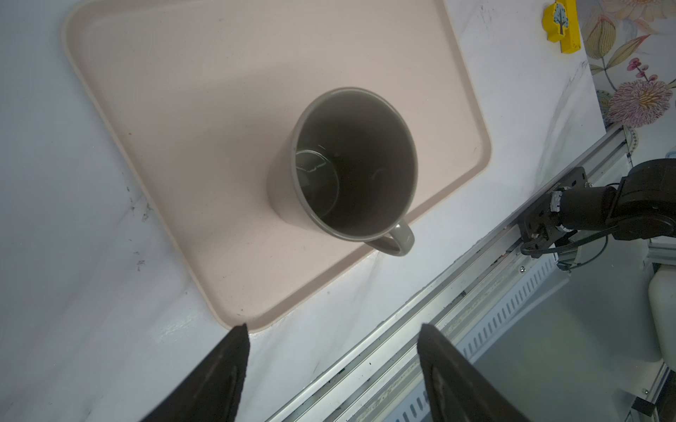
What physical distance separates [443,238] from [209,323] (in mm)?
273

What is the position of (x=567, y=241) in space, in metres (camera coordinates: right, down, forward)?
(0.387, 0.057, 0.393)

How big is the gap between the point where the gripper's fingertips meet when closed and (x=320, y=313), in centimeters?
15.7

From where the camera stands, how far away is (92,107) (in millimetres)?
177

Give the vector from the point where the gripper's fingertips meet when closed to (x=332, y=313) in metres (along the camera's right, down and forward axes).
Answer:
(-0.001, 0.055, 0.153)

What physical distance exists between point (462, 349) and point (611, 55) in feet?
2.13

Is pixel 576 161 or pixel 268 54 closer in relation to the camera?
pixel 268 54

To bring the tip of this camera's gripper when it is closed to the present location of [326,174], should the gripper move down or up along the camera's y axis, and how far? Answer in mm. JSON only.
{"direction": "up", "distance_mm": 79}

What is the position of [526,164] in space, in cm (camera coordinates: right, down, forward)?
(30.7, -6.0, 37.8)

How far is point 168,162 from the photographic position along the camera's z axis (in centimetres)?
19.2

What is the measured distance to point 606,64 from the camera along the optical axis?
0.50 meters

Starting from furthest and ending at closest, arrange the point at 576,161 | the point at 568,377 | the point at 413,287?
the point at 576,161 > the point at 568,377 > the point at 413,287

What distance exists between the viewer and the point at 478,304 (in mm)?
327

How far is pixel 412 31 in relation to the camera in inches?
11.53

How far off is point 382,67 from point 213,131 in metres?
0.20

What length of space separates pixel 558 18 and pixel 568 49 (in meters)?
0.06

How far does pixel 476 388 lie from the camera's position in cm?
6.2

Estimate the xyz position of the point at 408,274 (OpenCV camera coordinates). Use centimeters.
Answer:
(8.9, 7.8, 28.4)

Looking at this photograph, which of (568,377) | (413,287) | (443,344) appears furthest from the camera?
(568,377)

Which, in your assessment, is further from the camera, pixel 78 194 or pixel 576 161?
pixel 576 161

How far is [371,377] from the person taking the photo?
26.2 cm

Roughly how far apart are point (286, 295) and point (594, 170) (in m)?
0.61

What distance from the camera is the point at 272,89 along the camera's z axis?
0.23 meters

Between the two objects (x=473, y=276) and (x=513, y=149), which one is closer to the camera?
(x=473, y=276)

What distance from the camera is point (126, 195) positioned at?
0.18 meters

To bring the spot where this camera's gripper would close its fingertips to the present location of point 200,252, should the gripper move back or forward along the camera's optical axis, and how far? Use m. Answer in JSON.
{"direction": "forward", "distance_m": 0.106}

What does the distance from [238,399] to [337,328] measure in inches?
6.89
